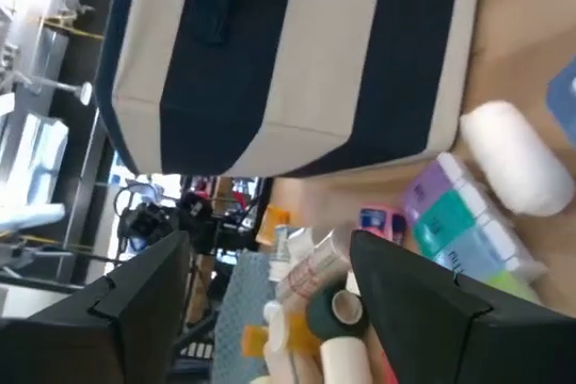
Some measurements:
The rainbow pill organizer near (466, 239) lies ahead of the gripper tips, along the gripper axis, by 9.8 cm.
The axial distance from the jaws to the white roll near (530, 180) is 7.2 cm.
Relative to the end effector, the white roll near (530, 180) falls on the right.
